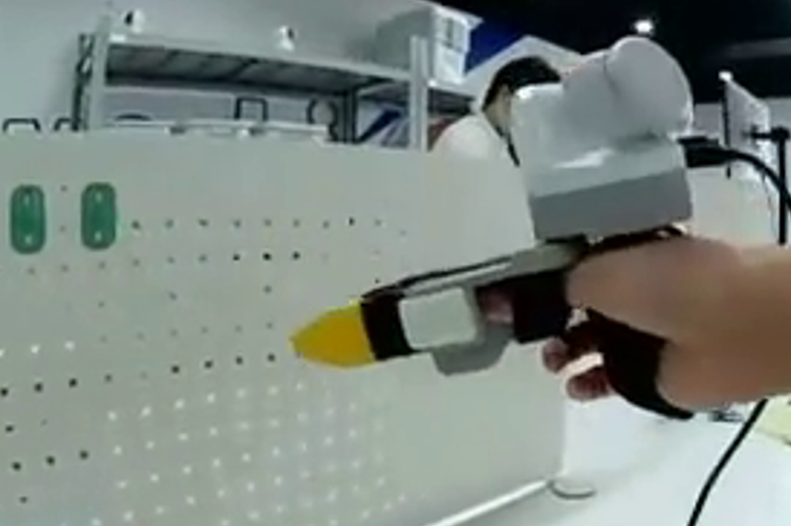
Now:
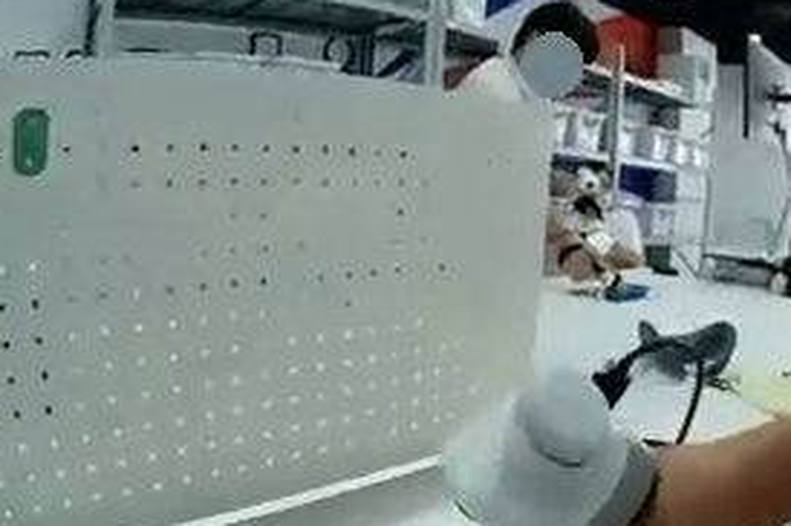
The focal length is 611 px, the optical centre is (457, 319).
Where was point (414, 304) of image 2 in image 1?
hidden
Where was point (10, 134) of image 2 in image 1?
[77, 208]
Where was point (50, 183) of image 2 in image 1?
[120, 258]
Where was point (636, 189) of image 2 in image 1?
hidden
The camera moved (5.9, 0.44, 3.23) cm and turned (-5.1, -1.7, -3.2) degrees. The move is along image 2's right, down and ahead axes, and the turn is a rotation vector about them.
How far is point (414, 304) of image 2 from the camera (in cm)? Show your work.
In image 1: hidden, so can't triangulate
Estimated depth ≈ 56.7 cm
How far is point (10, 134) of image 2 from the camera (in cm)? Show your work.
In image 1: (77, 208)
Lens distortion: too large to triangulate
Estimated depth ≈ 31.1 cm
